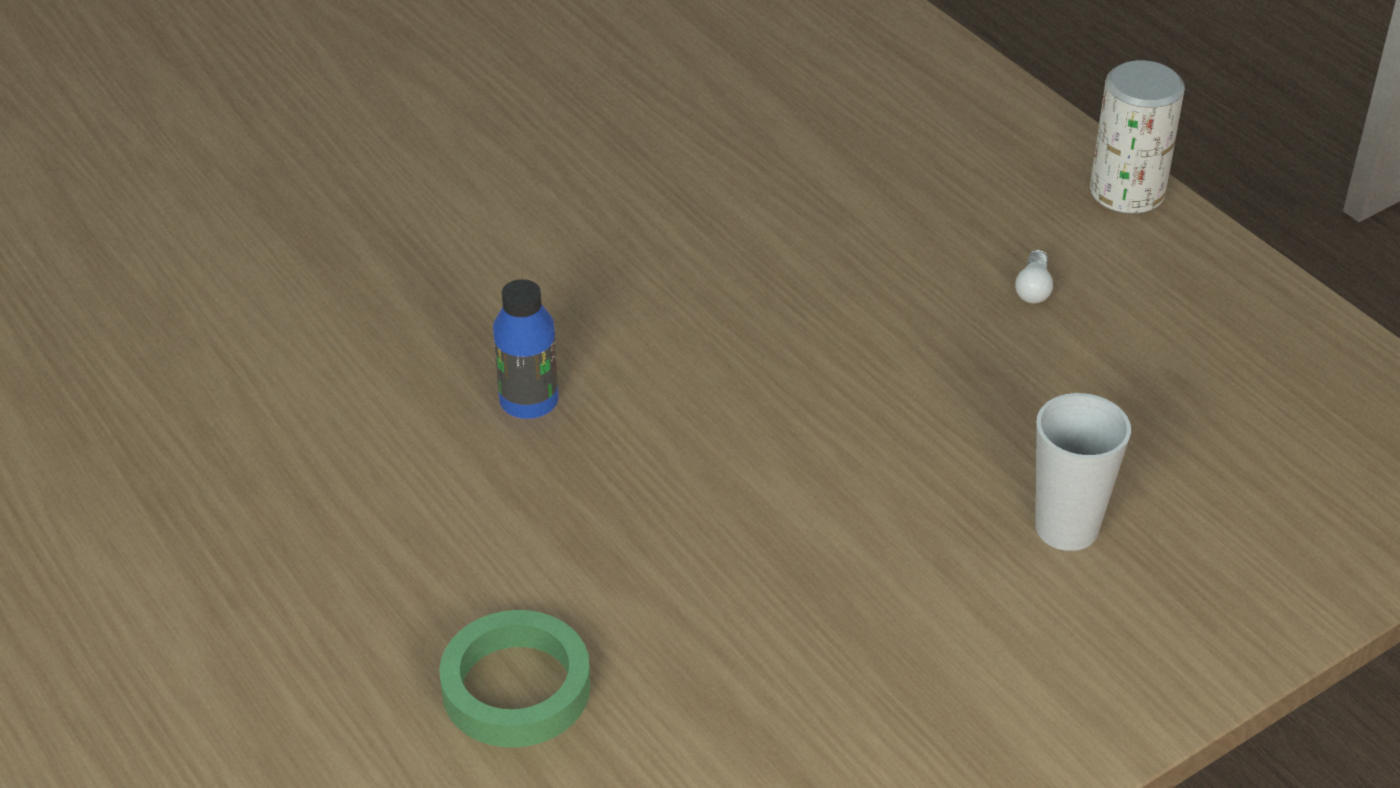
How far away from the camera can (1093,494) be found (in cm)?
161.2

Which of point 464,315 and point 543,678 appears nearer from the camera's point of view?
point 543,678

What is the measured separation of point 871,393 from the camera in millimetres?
1785

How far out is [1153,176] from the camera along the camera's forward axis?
6.304ft

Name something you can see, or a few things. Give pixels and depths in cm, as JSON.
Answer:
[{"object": "can", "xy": [1136, 136], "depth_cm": 189.0}]

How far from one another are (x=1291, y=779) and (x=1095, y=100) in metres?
1.26

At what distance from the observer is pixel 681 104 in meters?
2.07

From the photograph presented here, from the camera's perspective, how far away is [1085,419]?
5.374 feet

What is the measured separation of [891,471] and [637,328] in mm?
260

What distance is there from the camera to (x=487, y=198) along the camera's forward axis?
1.97m

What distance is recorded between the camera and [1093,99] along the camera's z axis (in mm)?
3352

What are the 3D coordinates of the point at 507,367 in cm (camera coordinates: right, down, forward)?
(-15.0, -2.1, 173.1)

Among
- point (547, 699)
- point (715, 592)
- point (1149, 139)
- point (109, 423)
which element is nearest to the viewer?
point (547, 699)

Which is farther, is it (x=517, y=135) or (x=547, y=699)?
(x=517, y=135)

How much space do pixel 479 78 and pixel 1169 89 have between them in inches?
25.39

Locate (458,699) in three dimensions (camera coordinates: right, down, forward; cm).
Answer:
(-16.6, 20.9, 152.7)

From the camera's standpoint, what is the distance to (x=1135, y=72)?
1.90 m

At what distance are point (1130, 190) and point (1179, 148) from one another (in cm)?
138.7
